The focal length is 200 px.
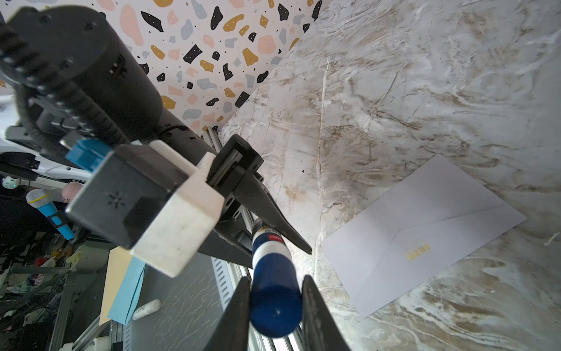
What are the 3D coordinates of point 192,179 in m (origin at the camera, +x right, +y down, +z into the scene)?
(-0.040, 0.003, 0.094)

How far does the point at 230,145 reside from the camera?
155 mm

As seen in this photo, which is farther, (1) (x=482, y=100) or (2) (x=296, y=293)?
(1) (x=482, y=100)

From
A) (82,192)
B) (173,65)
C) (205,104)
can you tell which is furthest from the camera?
(205,104)

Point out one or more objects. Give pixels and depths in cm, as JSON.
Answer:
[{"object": "glue stick", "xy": [275, 292], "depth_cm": 8.2}, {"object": "envelope", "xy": [431, 213], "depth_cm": 26.7}]

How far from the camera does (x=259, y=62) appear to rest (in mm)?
642

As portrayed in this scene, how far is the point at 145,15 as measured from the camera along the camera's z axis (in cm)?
47.1

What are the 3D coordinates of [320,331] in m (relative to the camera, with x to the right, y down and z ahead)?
(0.014, 0.047, 0.063)

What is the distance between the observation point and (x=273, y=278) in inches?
3.39

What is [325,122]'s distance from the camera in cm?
42.1

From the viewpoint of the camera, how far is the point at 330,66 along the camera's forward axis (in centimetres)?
47.2

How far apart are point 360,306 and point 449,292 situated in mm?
105

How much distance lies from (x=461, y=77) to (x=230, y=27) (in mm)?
544

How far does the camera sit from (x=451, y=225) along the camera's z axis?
0.827 ft

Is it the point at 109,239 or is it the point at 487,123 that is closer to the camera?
the point at 109,239

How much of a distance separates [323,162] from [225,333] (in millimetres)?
352

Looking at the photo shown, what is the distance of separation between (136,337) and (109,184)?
66.6 centimetres

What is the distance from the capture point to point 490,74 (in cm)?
28.7
